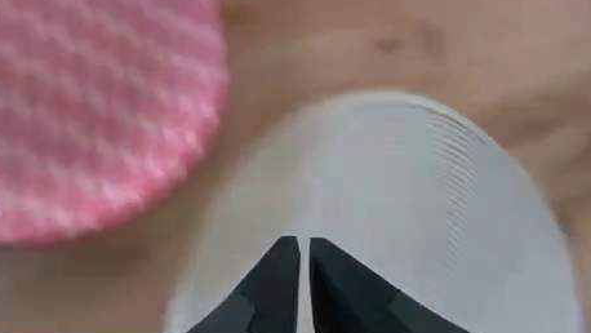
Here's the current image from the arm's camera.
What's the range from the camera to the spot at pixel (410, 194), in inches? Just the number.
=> 12.4
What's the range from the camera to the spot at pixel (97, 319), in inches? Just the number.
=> 8.3
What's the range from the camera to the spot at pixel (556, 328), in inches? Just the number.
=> 14.3
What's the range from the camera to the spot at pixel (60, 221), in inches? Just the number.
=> 7.9
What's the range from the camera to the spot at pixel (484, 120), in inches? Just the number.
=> 14.2
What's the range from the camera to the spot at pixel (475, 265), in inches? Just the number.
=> 13.1
